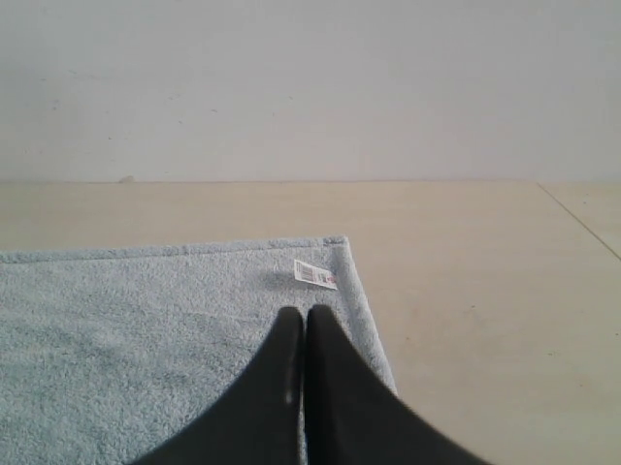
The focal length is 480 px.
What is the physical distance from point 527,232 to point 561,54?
0.756 ft

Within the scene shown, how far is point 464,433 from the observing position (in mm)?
314

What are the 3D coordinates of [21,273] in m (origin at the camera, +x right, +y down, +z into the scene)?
(-0.280, 0.059, 0.472)

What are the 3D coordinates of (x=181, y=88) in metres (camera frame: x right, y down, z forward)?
(-0.158, -0.155, 0.599)

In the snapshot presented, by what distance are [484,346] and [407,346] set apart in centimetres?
6.4

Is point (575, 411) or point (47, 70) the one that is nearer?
point (575, 411)

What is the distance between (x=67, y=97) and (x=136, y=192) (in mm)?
142

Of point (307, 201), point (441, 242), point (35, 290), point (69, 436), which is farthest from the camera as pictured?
point (307, 201)

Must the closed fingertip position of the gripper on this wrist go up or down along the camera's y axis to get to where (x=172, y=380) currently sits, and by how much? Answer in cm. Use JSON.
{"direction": "down", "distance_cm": 9.0}

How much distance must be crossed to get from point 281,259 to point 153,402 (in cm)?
19.5

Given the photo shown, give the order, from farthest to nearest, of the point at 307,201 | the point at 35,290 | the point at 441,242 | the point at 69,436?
the point at 307,201
the point at 441,242
the point at 35,290
the point at 69,436

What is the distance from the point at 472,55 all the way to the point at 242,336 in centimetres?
43.9

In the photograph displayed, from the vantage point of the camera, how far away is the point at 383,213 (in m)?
0.59

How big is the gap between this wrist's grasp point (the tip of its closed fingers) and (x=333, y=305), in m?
0.30

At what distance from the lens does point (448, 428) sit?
0.32 m

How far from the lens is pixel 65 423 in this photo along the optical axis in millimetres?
317

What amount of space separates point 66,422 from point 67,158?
42.1cm

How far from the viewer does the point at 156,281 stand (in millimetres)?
457

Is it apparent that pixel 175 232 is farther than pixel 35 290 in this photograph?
Yes

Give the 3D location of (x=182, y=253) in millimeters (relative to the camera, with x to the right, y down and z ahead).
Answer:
(-131, 42, 499)

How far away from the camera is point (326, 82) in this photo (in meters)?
0.60

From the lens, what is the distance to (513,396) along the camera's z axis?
34.3 cm

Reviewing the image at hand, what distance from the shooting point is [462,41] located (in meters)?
0.58

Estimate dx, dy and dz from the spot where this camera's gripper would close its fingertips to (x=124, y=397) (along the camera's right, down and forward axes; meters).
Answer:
(-0.127, 0.097, 0.216)

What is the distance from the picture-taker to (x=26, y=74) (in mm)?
581

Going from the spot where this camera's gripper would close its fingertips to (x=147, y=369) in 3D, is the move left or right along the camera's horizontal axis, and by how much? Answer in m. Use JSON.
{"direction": "left", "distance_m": 0.119}

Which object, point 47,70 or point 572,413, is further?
point 47,70
